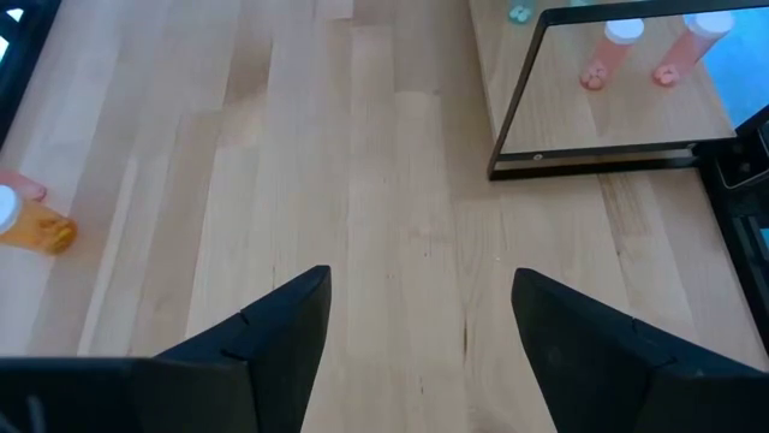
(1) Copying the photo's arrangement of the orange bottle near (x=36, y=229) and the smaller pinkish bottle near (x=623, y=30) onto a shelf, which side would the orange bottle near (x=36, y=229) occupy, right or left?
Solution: left
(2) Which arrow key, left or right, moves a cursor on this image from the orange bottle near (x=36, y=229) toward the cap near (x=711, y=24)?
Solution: right
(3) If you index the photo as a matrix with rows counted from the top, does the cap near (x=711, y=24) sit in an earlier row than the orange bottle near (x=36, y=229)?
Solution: yes
